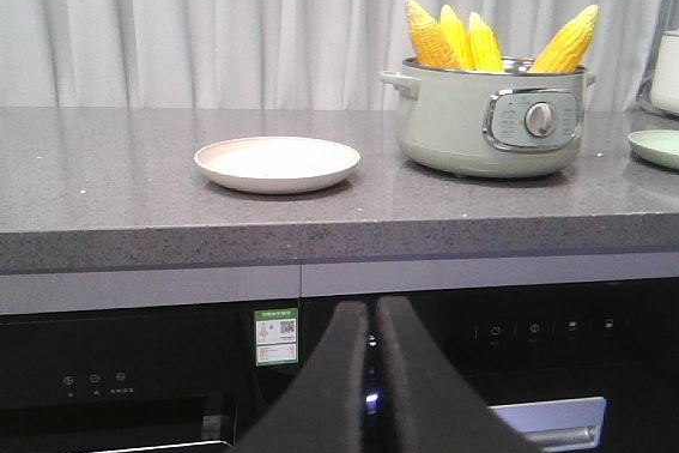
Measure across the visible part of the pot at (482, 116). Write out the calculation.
True size ≈ 22.4 cm
Opposite edges: (398, 116), (582, 118)
Size in the image = √((582 − 398)² + (118 − 116)²) = 184 px
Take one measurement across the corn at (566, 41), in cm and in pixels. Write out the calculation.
True size ≈ 4.3 cm
Opposite edges: (557, 34), (583, 54)
Size in the image = √((583 − 557)² + (54 − 34)²) = 33 px
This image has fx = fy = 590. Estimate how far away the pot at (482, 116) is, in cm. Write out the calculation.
Depth = focal length × true size / size in the image = 590 × 22.4 / 184 = 71.8 cm
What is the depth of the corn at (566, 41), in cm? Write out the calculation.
Depth = focal length × true size / size in the image = 590 × 4.3 / 33 = 76.9 cm
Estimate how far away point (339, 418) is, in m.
0.076
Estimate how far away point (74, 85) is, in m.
1.106
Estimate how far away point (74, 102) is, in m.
1.115
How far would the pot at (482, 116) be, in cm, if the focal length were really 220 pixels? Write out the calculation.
Depth = focal length × true size / size in the image = 220 × 22.4 / 184 = 26.8 cm
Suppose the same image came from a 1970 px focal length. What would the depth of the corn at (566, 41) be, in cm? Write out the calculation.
Depth = focal length × true size / size in the image = 1970 × 4.3 / 33 = 256.7 cm
